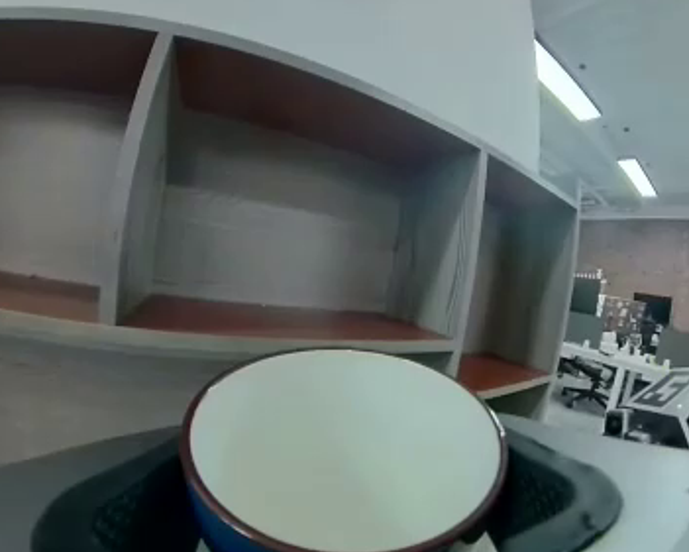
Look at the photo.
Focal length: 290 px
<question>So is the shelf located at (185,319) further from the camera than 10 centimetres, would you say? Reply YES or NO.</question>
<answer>YES</answer>
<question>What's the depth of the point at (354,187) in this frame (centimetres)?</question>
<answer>37.2 centimetres</answer>
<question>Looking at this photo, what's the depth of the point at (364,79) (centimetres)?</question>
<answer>36.4 centimetres</answer>
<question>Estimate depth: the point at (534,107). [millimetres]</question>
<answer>550 millimetres</answer>
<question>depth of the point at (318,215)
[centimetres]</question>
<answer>35.6 centimetres</answer>
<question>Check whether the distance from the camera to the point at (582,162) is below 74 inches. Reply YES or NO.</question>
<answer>NO</answer>
